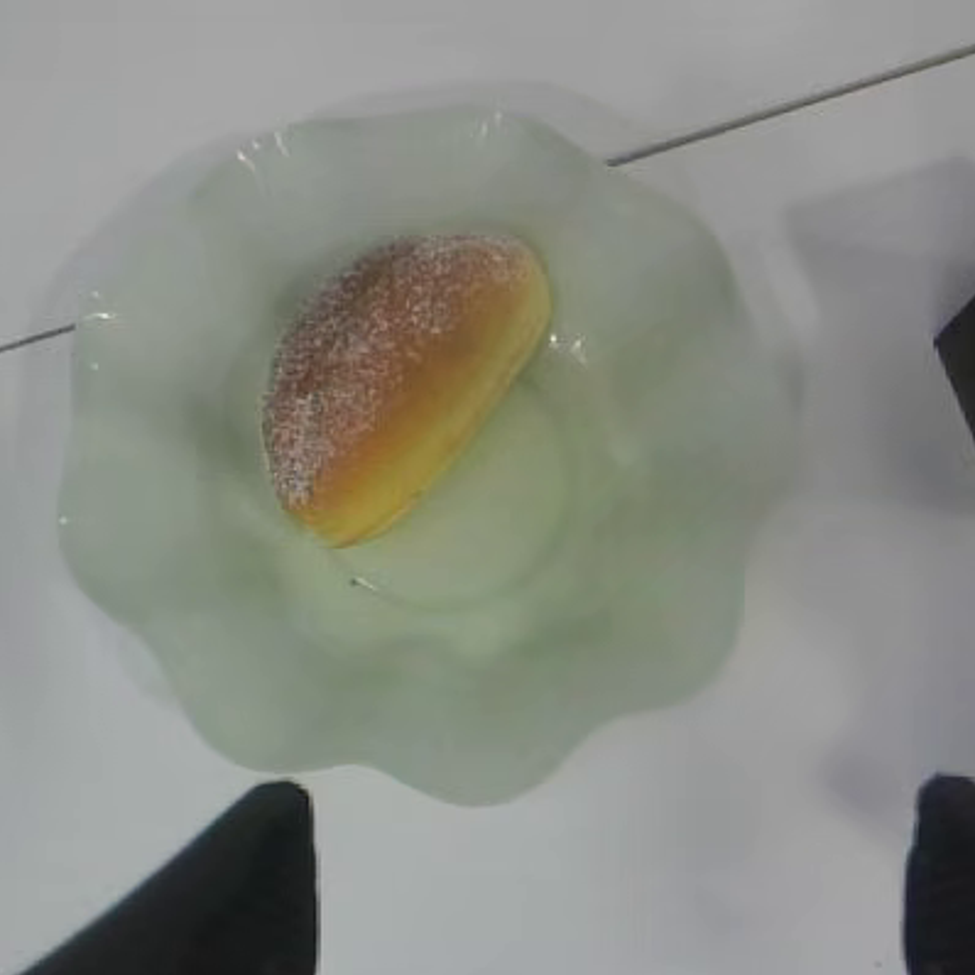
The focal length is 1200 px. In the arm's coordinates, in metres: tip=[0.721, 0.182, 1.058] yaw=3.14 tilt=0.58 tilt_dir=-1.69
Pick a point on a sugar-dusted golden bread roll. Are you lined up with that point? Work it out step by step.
Sugar-dusted golden bread roll: at (410, 344)
Where the gripper would land: (534, 823)
Gap right in the image ≈ -0.041 m
Gap up in the image ≈ 0.139 m
Image right, in the arm's axes = (cos(yaw), sin(yaw)) = (cos(3.14), sin(3.14)) = (-1.000, 0.002)
Image up, in the arm's axes = (-sin(yaw), cos(yaw)) = (-0.002, -1.000)
Move = gap right * image right + gap up * image up = -0.041 * (-1.000, 0.002) + 0.139 * (-0.002, -1.000) = (0.041, -0.139) m
Target = tip + move = (0.721, 0.182) + (0.041, -0.139) = (0.762, 0.043) m
Distance to move = sqrt(0.041^2 + (-0.139)^2) = 0.145 m
Lined up (within 0.02 m)? 0.145 >= 0.02, so no
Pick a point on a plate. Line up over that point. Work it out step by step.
Plate: at (557, 594)
Where the gripper would land: (534, 823)
Gap right in the image ≈ 0.007 m
Gap up in the image ≈ 0.076 m
Image right, in the arm's axes = (cos(yaw), sin(yaw)) = (cos(3.14), sin(3.14)) = (-1.000, 0.002)
Image up, in the arm's axes = (-sin(yaw), cos(yaw)) = (-0.002, -1.000)
Move = gap right * image right + gap up * image up = 0.007 * (-1.000, 0.002) + 0.076 * (-0.002, -1.000) = (-0.007, -0.076) m
Target = tip + move = (0.721, 0.182) + (-0.007, -0.076) = (0.714, 0.106) m
Distance to move = sqrt((-0.007)^2 + (-0.076)^2) = 0.076 m
Lined up before the move (within 0.02 m)? 0.076 >= 0.02, so no
